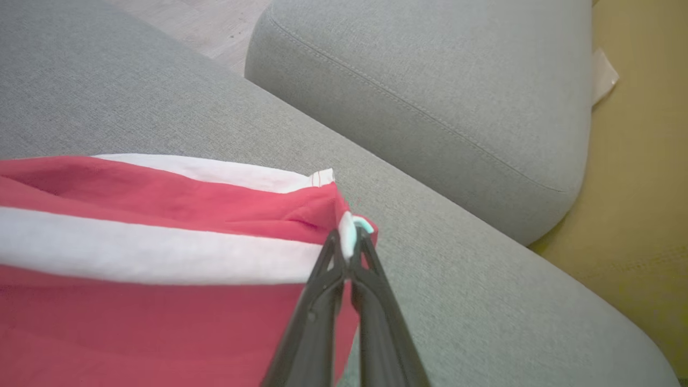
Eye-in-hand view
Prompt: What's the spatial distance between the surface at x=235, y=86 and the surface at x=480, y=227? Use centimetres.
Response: 28.1 centimeters

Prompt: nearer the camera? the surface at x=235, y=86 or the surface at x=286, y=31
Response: the surface at x=235, y=86

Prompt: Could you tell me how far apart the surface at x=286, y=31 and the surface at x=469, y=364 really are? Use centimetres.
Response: 43.3 centimeters

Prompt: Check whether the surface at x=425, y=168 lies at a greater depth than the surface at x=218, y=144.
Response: yes

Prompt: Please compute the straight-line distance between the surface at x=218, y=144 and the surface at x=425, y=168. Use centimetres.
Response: 27.3 centimeters

